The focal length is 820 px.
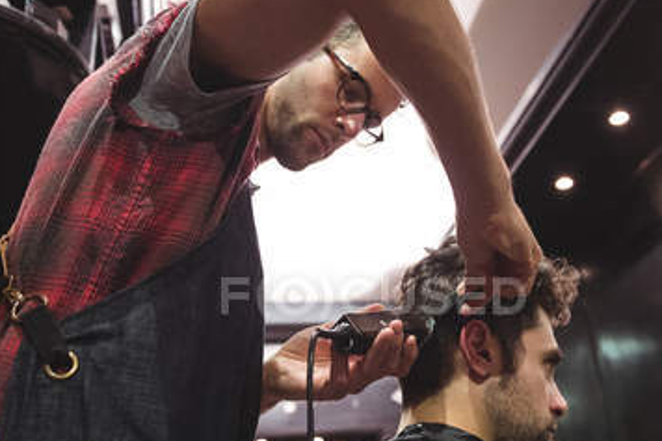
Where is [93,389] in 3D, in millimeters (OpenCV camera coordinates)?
(-227, 162, 808)

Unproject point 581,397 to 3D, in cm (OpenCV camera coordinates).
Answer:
(149, 105, 486)

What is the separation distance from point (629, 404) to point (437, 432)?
11.7 ft

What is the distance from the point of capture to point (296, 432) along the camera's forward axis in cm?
783

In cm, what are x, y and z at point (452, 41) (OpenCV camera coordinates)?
(12, -17, 77)

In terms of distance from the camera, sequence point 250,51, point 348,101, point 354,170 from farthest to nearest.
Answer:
point 354,170 > point 348,101 > point 250,51

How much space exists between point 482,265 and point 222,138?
1.11 feet

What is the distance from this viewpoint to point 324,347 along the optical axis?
4.56 feet

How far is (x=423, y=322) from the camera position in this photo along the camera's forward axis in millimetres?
1332

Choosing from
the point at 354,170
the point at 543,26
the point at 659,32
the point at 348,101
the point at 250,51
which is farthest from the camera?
the point at 354,170

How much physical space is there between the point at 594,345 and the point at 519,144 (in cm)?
146

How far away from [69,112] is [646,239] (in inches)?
176

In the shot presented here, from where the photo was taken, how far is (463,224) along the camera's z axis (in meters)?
0.90

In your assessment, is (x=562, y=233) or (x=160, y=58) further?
(x=562, y=233)

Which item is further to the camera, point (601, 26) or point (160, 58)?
point (601, 26)

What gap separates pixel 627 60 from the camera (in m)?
3.41

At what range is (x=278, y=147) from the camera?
1.14 meters

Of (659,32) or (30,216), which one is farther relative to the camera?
(659,32)

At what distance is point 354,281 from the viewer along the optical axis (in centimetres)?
721

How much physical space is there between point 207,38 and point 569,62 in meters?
2.96

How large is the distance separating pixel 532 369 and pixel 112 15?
10.3ft

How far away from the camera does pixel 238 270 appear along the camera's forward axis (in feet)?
3.22

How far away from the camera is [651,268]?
15.9ft
